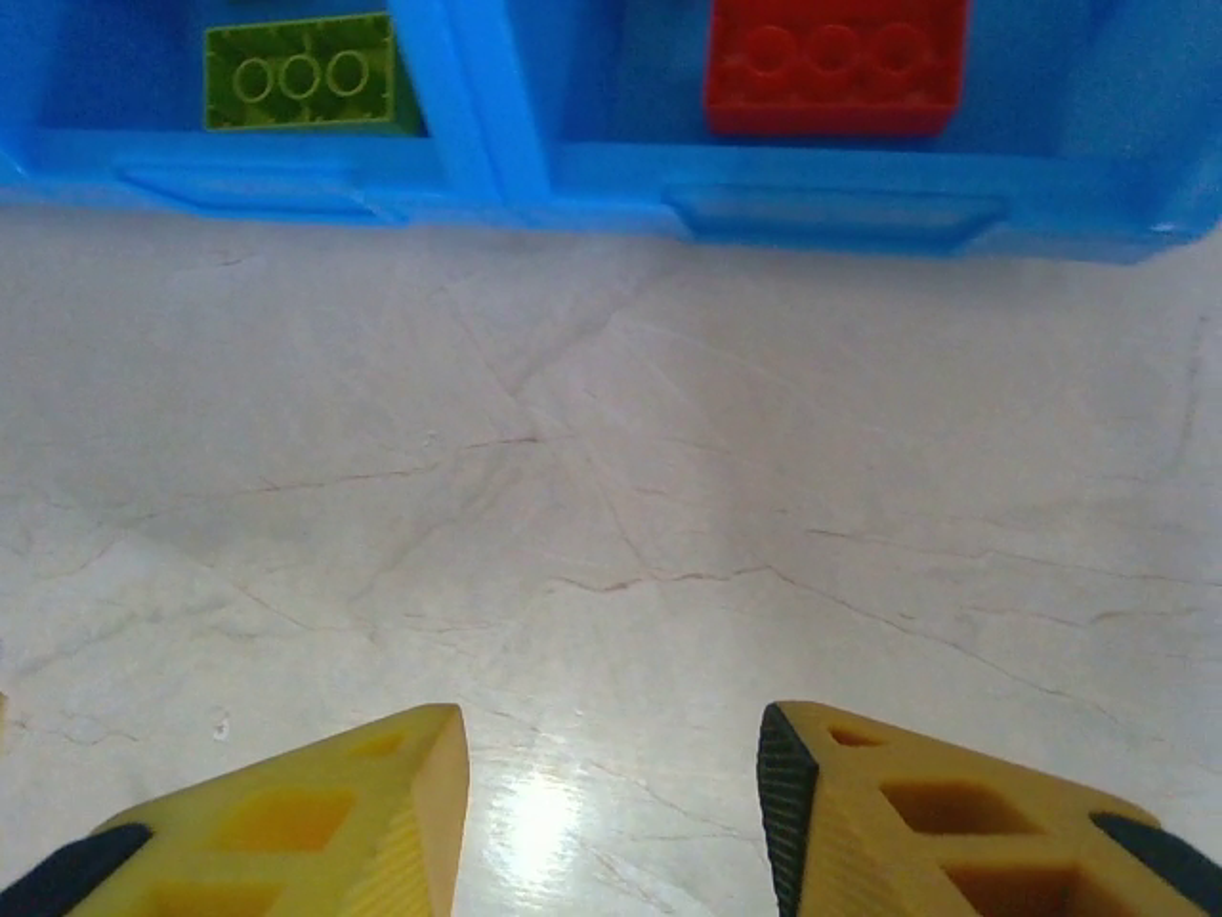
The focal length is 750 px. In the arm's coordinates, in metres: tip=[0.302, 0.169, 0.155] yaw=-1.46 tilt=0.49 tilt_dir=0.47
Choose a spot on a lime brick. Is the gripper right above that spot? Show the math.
Lime brick: pixel (298, 73)
Going straight down, the gripper lands at: (696, 570)
Error right in the picture ~ -0.116 m
Error up in the picture ~ 0.155 m
Picture right, in the arm's axes = (cos(yaw), sin(yaw)) = (cos(-1.46), sin(-1.46)) = (0.111, -0.994)
Picture up, in the arm's axes = (-sin(yaw), cos(yaw)) = (0.994, 0.111)
Move = error right * picture right + error up * picture up = -0.116 * (0.111, -0.994) + 0.155 * (0.994, 0.111) = (0.141, 0.133) m
Goal = tip + move = (0.302, 0.169) + (0.141, 0.133) = (0.443, 0.302) m
Distance to move = sqrt(0.141**2 + 0.133**2) = 0.194 m
Lined up (within 0.02 m)? 0.194 >= 0.02, so no
